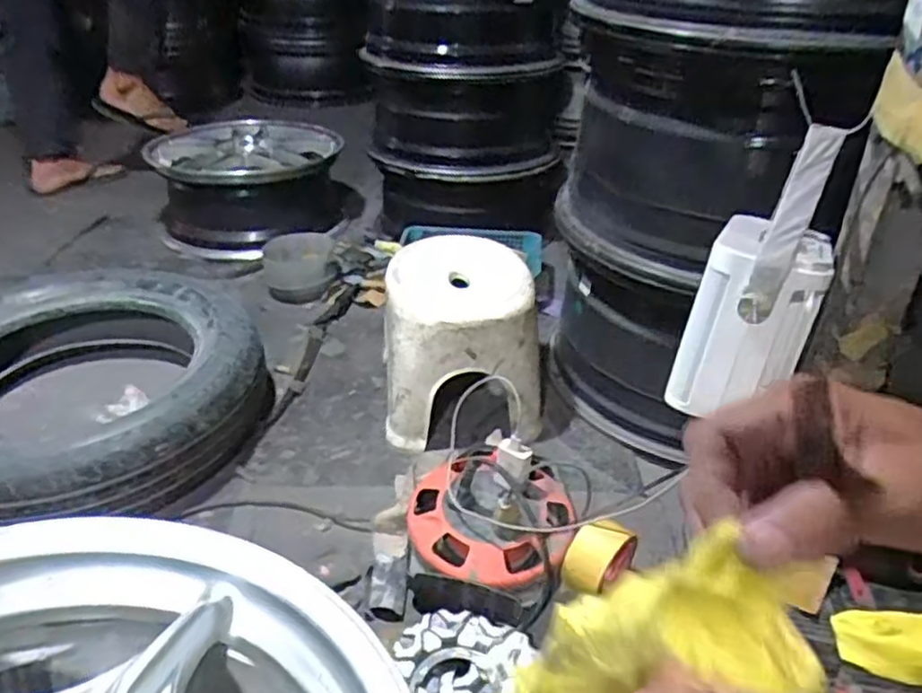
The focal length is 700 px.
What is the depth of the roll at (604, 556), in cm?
83.7
